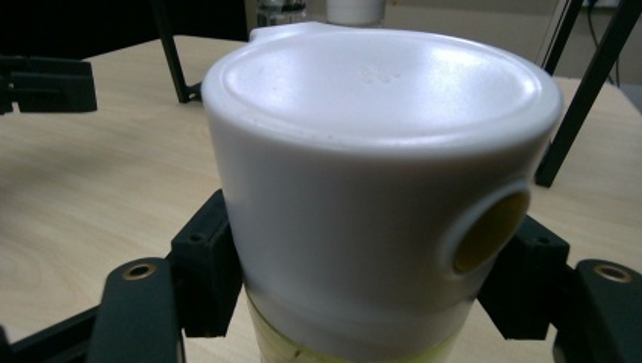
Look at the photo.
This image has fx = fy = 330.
est. distance the surface at (639,136) to the lid at (379,152) (meters) = 0.429
est. distance the surface at (632,115) to the surface at (31,319) (meters) = 0.554
est. distance the surface at (559,253) to the surface at (606,189) (meters) = 0.261
est. distance the surface at (130,159) to the surface at (61,177) (meters) = 0.053
range to the lid at (379,152) (meters) = 0.034
